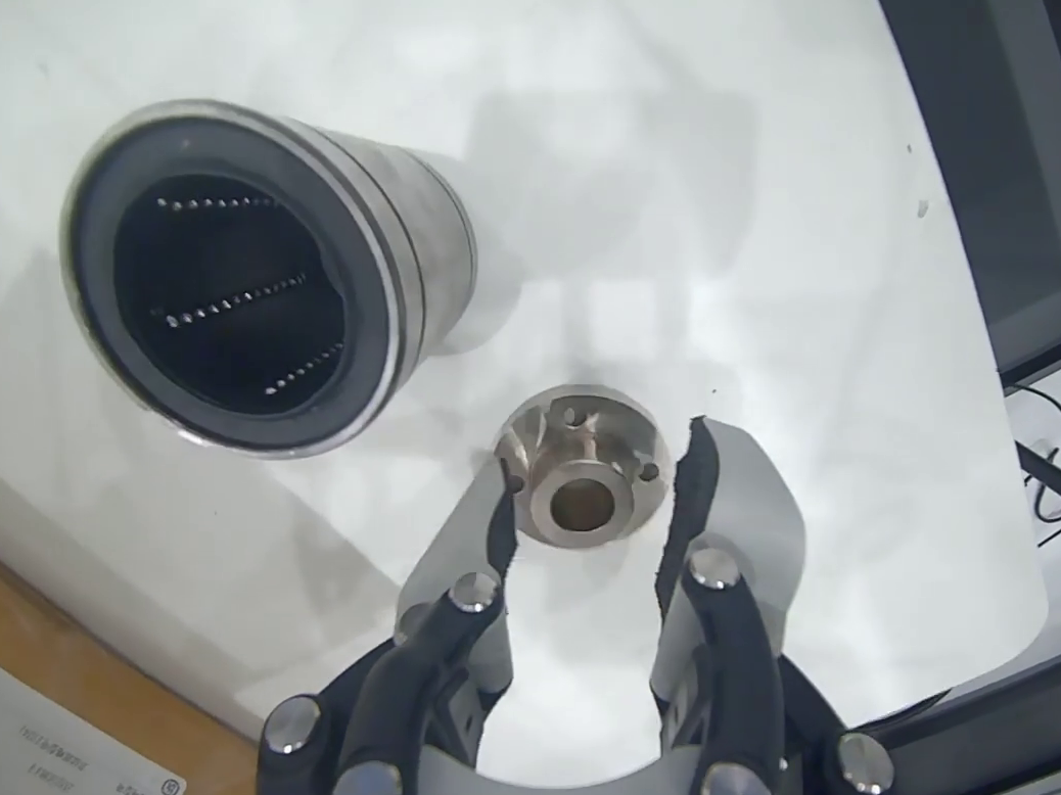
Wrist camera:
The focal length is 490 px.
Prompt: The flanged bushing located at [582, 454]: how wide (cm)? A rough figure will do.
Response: 4 cm

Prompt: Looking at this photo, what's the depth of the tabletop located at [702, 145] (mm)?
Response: 115 mm

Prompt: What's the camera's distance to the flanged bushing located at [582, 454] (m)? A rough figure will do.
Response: 0.12 m

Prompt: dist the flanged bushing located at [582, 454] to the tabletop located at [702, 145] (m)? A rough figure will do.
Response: 0.08 m

